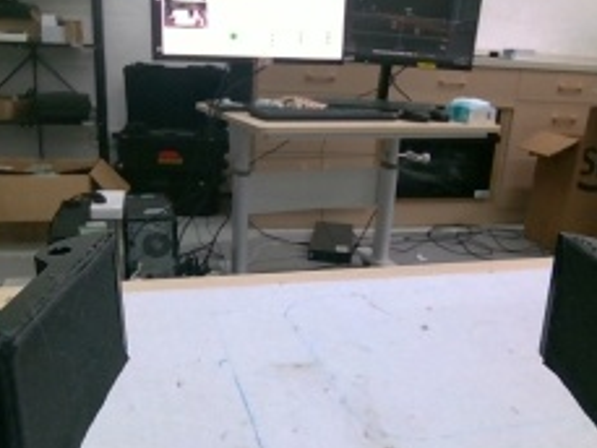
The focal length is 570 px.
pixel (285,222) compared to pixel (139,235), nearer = pixel (139,235)
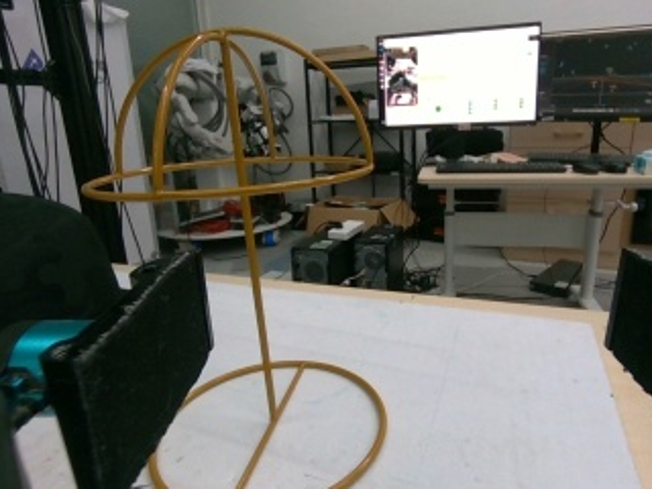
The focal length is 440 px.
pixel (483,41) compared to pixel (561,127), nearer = pixel (483,41)
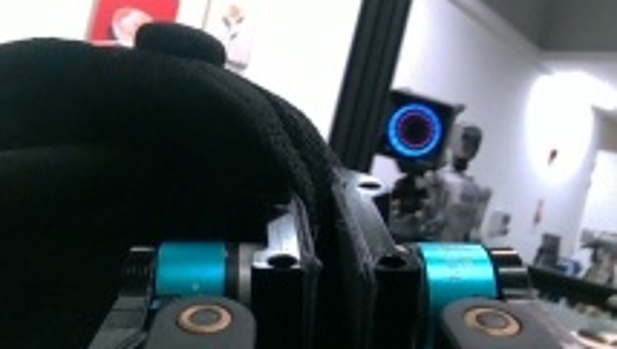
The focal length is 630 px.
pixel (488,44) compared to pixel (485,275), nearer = pixel (485,275)
